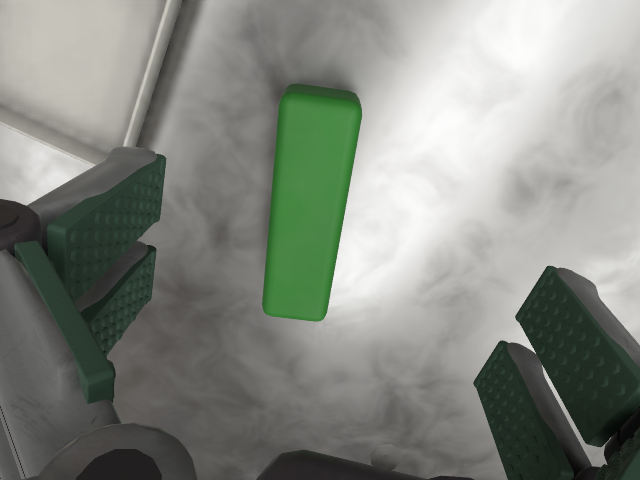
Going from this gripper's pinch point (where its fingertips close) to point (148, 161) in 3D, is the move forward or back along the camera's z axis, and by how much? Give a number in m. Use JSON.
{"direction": "back", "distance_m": 0.023}

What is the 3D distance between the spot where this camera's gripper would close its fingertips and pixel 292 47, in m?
0.250

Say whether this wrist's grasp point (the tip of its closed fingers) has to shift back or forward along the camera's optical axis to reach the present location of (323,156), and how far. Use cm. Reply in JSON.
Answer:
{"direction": "forward", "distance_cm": 18.1}

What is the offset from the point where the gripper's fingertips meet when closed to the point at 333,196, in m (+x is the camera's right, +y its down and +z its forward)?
(0.005, -0.046, 0.196)

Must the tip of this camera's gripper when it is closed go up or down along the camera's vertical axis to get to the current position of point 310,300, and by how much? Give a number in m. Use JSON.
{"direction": "down", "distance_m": 0.040}

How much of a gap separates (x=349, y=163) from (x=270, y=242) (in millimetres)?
92

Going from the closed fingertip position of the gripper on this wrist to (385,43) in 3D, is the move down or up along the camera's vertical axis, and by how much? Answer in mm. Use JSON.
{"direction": "up", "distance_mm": 159}

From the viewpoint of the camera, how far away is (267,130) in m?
0.359

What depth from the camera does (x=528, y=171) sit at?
37.0 centimetres

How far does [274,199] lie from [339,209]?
51 mm

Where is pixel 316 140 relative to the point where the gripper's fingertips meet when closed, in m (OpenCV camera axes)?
(-0.008, -0.084, 0.176)

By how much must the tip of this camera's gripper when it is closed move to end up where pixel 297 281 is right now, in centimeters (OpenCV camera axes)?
(-2.5, 2.2, 23.6)

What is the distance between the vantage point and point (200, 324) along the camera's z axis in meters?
0.462

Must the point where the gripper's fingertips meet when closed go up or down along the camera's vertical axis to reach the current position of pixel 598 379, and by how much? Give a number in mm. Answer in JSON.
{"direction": "down", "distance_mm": 18}

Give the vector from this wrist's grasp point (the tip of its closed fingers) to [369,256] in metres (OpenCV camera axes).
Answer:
(0.042, 0.003, 0.280)

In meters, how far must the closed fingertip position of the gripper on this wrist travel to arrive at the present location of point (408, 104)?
0.251

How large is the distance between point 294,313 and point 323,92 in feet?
0.620

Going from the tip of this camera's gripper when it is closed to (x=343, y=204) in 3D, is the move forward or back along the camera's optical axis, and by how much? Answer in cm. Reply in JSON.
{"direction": "forward", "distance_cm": 20.3}

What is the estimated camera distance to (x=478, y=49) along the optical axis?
1.066 feet

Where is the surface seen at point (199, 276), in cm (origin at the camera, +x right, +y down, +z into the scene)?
(-11.9, 3.6, 43.2)
